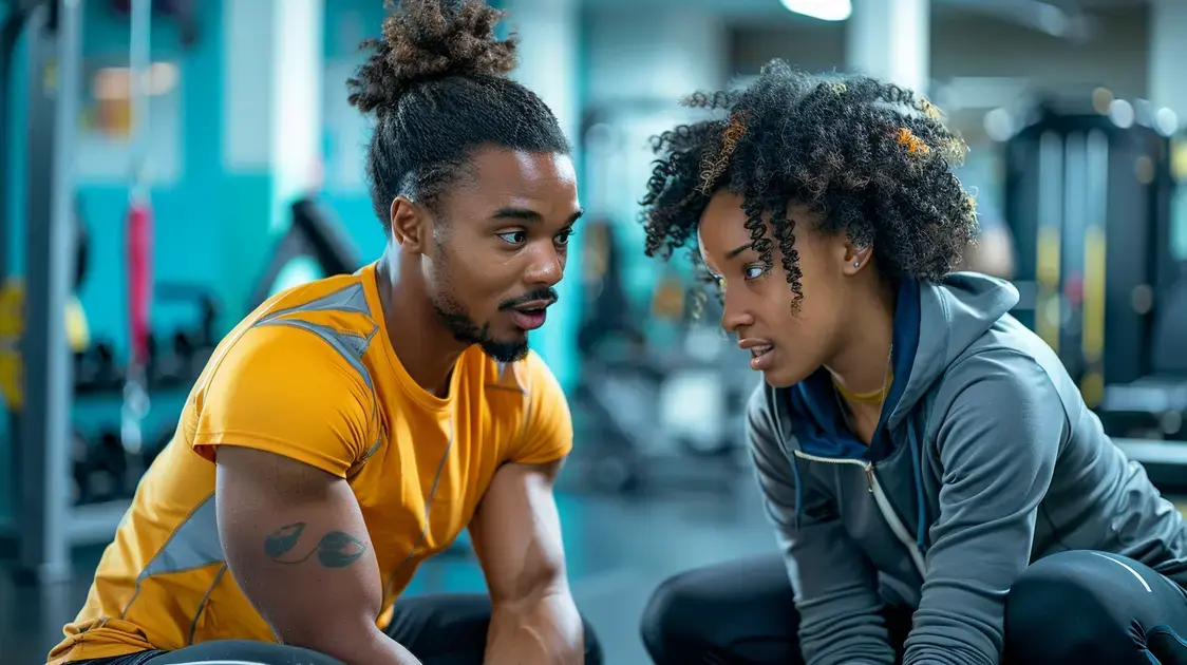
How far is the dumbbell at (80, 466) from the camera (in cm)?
434.8
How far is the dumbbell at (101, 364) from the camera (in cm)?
460.5
